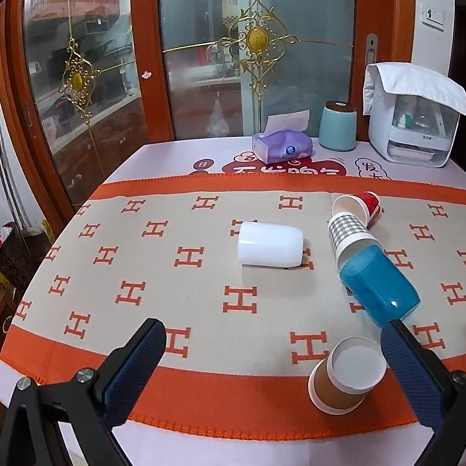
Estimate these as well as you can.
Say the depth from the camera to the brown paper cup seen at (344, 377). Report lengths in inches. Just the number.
7.6
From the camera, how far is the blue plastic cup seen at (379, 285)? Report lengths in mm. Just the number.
298
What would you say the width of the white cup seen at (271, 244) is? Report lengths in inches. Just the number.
2.5
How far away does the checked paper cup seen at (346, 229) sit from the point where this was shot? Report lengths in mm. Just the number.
358
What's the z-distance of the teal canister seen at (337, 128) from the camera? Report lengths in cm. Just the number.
64.7
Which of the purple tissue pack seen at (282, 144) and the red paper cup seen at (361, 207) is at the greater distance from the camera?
purple tissue pack
